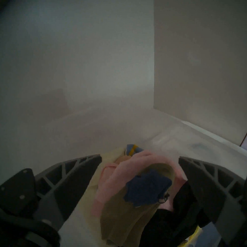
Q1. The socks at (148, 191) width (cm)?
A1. 7.2 cm.

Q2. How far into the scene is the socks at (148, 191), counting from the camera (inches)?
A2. 8.5 in.

